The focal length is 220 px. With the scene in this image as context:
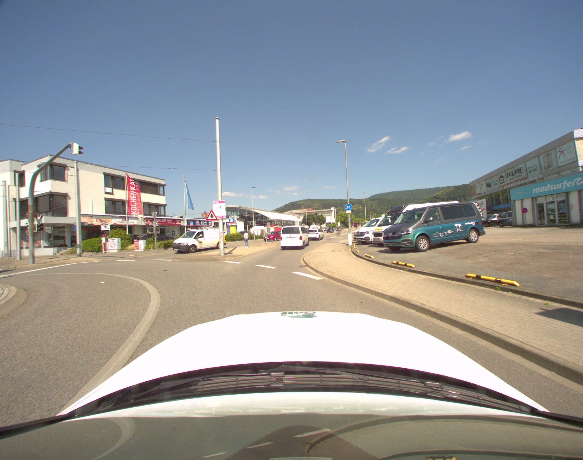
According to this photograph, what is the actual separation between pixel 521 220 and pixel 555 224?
3.60 meters

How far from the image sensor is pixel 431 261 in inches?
288

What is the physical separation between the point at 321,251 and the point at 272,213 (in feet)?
197

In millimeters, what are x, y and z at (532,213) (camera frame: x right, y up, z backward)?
(24073, 1556, -22116)

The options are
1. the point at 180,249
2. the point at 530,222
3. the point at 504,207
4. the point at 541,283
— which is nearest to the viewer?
the point at 541,283

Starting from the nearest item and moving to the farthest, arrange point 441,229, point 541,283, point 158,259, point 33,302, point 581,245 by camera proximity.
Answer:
point 541,283 → point 33,302 → point 581,245 → point 441,229 → point 158,259

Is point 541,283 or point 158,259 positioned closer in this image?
point 541,283

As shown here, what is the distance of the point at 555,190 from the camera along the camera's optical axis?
774 inches

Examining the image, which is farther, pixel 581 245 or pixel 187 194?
pixel 187 194

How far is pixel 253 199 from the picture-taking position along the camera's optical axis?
3838 centimetres

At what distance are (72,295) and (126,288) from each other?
1.13 m

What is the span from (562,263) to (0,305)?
1237 cm

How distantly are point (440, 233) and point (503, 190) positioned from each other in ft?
158

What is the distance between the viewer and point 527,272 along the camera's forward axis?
195 inches

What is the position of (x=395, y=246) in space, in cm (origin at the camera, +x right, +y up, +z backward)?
(447, -77, -975)

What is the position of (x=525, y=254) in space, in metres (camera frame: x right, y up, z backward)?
(6.66, -0.75, -6.31)

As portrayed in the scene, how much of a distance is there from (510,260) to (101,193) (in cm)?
4009

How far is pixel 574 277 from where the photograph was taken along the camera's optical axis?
429cm

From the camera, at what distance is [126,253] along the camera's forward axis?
67.5ft

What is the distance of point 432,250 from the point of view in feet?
30.3

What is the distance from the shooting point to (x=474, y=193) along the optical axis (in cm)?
5362

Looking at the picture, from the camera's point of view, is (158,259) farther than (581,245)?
Yes

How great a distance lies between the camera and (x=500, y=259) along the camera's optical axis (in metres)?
6.29
